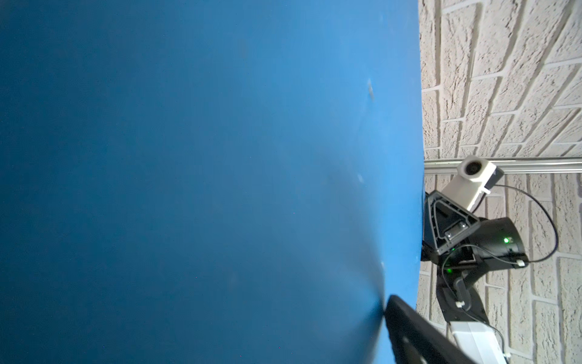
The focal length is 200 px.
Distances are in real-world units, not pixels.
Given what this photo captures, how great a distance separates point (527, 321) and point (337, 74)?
2.967ft

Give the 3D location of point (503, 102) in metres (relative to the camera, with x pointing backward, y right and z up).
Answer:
(-0.441, 0.469, 0.170)

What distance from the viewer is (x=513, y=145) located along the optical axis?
0.575 m

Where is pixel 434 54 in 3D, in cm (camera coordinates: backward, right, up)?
(-36.6, 26.6, 22.2)

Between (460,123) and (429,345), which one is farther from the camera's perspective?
(460,123)

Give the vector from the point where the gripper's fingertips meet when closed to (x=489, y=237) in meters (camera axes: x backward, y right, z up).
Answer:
(-0.237, 0.332, -0.028)

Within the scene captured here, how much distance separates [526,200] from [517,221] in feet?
0.213

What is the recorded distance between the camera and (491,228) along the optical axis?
33.4cm

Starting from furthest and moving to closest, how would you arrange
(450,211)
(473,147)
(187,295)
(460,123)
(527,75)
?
(473,147) > (460,123) > (527,75) > (450,211) > (187,295)

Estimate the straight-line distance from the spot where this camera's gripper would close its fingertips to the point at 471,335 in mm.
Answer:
443

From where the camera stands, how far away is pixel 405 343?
0.079 metres

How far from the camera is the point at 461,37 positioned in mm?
330

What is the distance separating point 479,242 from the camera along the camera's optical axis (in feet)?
1.112

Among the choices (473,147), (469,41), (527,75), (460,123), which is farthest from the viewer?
(473,147)

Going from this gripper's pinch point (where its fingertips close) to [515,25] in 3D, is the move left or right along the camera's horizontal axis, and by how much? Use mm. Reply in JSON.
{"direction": "right", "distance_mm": 335}

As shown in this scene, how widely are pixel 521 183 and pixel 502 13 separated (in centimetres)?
59.1

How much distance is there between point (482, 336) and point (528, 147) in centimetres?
53.8

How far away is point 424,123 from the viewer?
22.30 inches

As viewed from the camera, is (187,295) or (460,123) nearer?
(187,295)

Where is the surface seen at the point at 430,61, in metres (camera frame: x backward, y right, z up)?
(-0.381, 0.270, 0.219)

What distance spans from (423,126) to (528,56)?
0.807 ft

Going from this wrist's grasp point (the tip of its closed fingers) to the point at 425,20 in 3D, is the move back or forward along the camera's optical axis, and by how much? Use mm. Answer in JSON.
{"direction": "forward", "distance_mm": 219}

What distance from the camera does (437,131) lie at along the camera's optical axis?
587mm

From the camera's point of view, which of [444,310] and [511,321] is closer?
[444,310]

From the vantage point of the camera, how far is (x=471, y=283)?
0.340 meters

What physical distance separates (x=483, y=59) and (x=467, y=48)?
43 millimetres

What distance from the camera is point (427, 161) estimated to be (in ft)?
2.526
